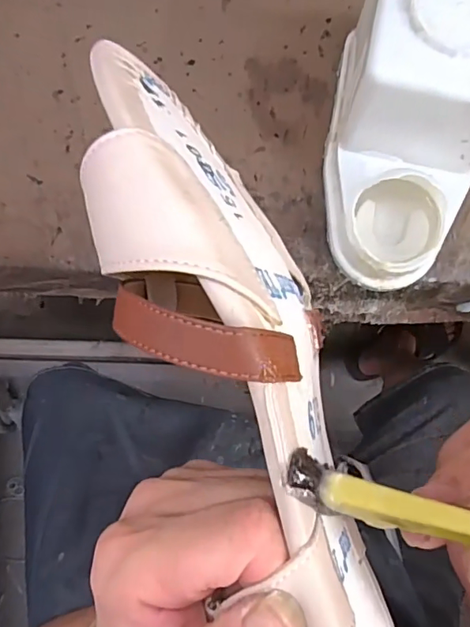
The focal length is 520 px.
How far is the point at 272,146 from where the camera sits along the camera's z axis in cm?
42.9

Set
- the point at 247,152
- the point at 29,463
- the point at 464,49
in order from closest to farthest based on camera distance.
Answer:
1. the point at 464,49
2. the point at 247,152
3. the point at 29,463

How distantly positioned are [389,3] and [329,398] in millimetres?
852

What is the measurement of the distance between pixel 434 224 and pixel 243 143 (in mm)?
161

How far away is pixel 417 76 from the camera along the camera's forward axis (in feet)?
1.04

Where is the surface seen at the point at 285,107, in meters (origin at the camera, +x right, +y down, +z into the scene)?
(0.042, -0.160, 0.436)

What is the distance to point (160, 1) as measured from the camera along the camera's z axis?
17.97 inches

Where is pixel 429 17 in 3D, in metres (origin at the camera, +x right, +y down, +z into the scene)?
(0.113, -0.167, 0.317)

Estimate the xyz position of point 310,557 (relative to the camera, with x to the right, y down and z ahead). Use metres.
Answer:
(0.020, 0.065, 0.129)

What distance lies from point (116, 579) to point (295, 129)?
37.7cm

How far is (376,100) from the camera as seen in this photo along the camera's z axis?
336 mm

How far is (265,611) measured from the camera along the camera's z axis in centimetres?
12.4

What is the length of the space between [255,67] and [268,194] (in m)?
0.11

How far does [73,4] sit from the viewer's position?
1.483ft

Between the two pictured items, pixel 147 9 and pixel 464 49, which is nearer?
pixel 464 49

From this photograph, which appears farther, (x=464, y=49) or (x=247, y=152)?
(x=247, y=152)

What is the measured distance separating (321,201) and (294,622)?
33.8cm

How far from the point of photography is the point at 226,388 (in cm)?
106.9

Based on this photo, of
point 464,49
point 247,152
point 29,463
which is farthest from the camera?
point 29,463

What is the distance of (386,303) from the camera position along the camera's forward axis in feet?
1.53

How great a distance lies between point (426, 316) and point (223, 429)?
0.845 feet

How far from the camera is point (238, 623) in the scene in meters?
0.12
